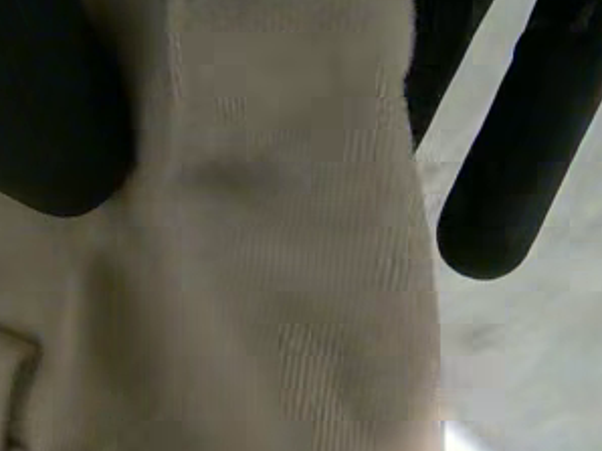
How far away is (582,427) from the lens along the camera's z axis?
2.056 feet

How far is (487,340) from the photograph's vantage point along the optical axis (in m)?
0.650

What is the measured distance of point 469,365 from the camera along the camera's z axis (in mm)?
656

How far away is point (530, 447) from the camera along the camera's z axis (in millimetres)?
643

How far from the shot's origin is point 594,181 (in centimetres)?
61.3
